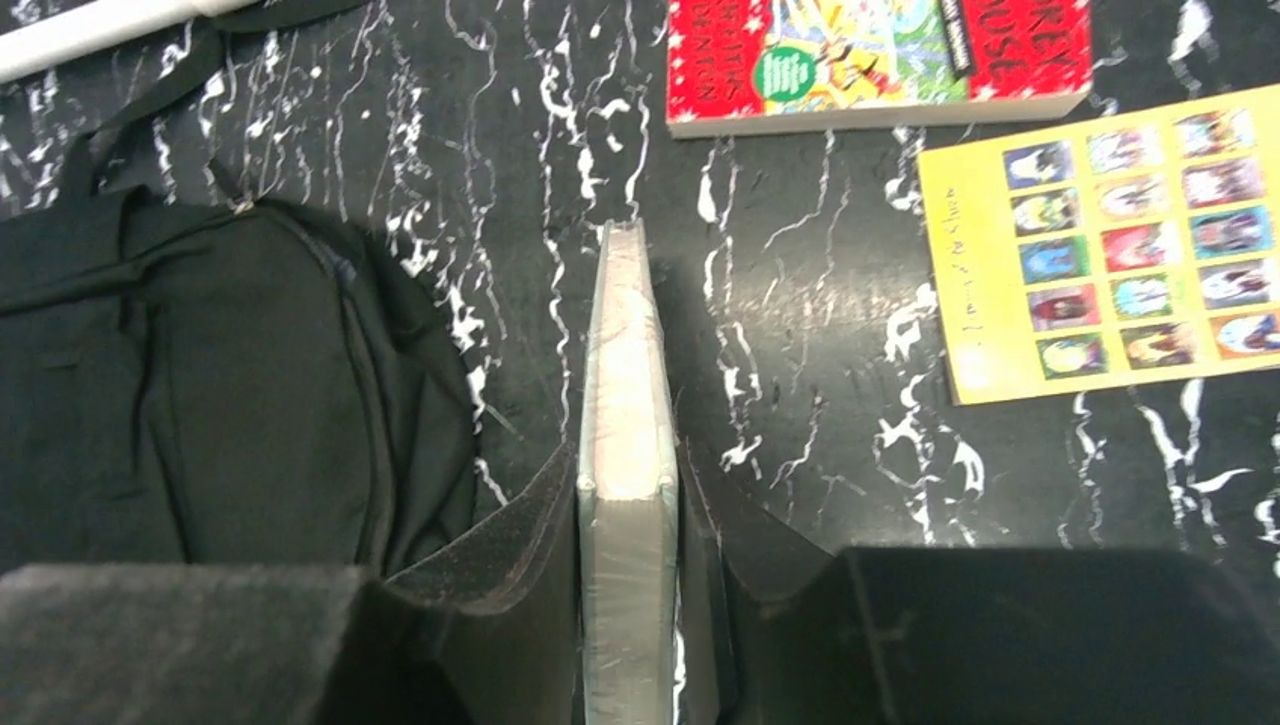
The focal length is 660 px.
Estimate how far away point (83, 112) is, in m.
0.464
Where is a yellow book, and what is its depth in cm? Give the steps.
Location: (1104, 225)
Endpoints: (1098, 122), (1134, 382)
Apparent size = √((1134 - 1098)² + (382 - 122)²) = 262 px
Actual size ≈ 12.6 cm
Distance from the camera = focal length × actual size / apparent size = 660 × 12.6 / 262 = 31.7 cm
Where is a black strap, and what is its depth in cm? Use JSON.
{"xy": [210, 29], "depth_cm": 43.7}
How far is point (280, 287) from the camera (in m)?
0.379
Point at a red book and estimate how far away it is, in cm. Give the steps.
Location: (784, 67)
Endpoints: (669, 68), (1092, 68)
Apparent size = 1092 - 669 = 423 px
Actual size ≈ 19.9 cm
Distance from the camera = focal length × actual size / apparent size = 660 × 19.9 / 423 = 31.0 cm
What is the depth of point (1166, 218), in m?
0.304
